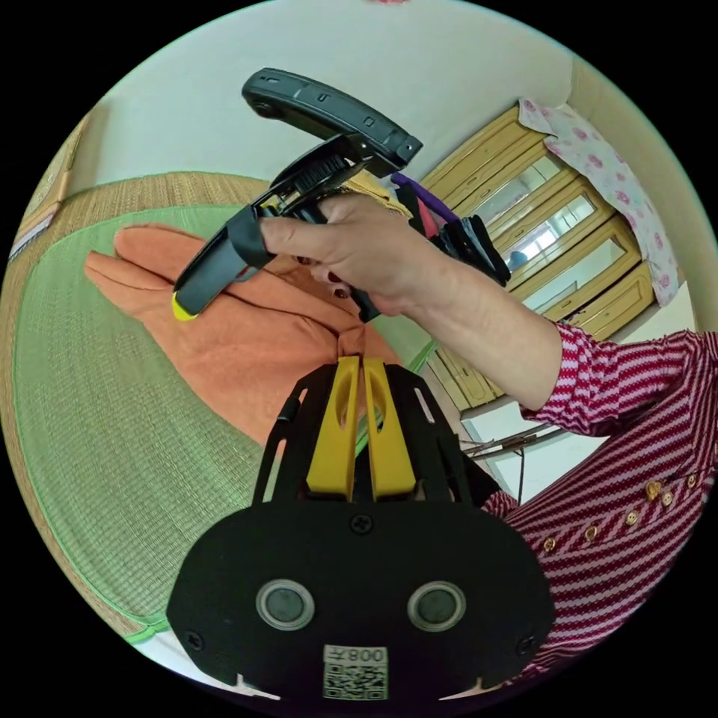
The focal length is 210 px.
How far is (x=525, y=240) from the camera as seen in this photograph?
102.3cm

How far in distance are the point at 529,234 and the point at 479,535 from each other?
1728mm

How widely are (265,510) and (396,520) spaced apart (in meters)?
0.037

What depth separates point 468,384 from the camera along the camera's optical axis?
1.621m

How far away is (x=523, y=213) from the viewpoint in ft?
3.073

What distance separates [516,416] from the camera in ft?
4.631

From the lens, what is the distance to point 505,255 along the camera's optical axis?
1153 mm

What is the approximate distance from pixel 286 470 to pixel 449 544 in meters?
0.056

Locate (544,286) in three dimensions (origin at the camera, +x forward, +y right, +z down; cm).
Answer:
(106.4, 124.3, -54.8)

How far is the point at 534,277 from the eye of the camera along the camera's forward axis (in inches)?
42.88

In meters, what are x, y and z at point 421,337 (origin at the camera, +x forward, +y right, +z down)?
(0.677, 0.194, -0.097)

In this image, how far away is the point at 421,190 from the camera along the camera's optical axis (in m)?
0.903

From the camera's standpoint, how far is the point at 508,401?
144.1cm

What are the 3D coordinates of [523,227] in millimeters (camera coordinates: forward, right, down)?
(987, 1090, -941)

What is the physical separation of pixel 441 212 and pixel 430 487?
131.5 centimetres

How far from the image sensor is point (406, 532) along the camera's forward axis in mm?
45

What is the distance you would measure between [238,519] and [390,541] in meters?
0.043
